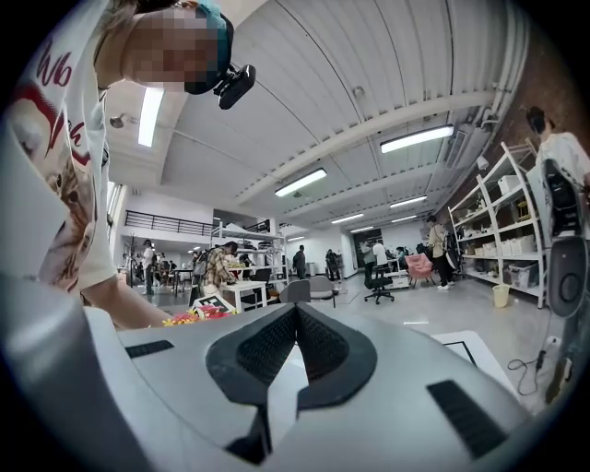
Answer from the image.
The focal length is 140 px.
I'd like to know the distance between the surface at x=317, y=142 and the surface at x=392, y=121. I need it in feet.
Answer: 4.0 ft
Ranking the surface at x=246, y=147 and the surface at x=297, y=182 by distance from the camera, which comes out farther?
Answer: The surface at x=297, y=182 sits farther back.
Please give distance of the surface at x=246, y=147 from the surface at x=394, y=312. I need it in feet.
Answer: About 12.5 ft, straight-line.
quick q: the surface at x=254, y=210 farther from cam than the surface at x=392, y=121?
Answer: yes
Need the camera-distance difference: the surface at x=411, y=208 minus the surface at x=394, y=312. I need it in feet.
Answer: The surface at x=411, y=208 sits 8.8 ft further back.
the depth at the surface at x=317, y=142, in feet?
Answer: 6.9 ft from the camera.
Distance between the surface at x=411, y=208 and the surface at x=297, y=182 please
I need it in feet.
Answer: About 16.3 ft apart.
